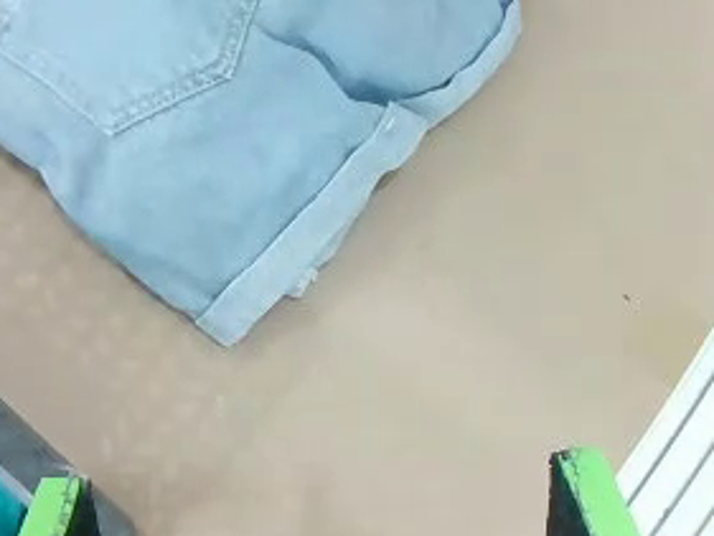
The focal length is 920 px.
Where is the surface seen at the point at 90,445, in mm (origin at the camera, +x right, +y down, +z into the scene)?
(-136, 93, 453)

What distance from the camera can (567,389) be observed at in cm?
47.4

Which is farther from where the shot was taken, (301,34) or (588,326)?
(588,326)

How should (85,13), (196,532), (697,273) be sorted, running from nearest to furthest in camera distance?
(85,13) < (196,532) < (697,273)

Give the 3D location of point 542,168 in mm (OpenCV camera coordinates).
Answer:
(101, -53, 488)

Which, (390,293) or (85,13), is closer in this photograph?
(85,13)

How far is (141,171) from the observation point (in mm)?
412

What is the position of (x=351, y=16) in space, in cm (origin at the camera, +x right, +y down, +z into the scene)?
(-0.2, -11.9, 42.5)

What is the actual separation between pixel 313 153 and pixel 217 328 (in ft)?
0.328

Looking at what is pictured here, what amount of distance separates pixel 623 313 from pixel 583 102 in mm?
118

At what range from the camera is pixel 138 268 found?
440 mm

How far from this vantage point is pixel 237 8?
0.407 metres

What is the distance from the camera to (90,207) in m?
0.419

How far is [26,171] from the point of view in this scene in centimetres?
46.7

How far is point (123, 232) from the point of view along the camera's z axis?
425 millimetres

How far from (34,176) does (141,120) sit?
0.324 ft

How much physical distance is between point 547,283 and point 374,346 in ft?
0.320

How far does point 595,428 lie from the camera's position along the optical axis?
473 millimetres

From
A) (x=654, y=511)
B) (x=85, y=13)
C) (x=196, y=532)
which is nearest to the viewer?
(x=85, y=13)

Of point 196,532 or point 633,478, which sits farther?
point 633,478

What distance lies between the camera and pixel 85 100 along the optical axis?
406 millimetres

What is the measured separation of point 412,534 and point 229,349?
0.134 metres
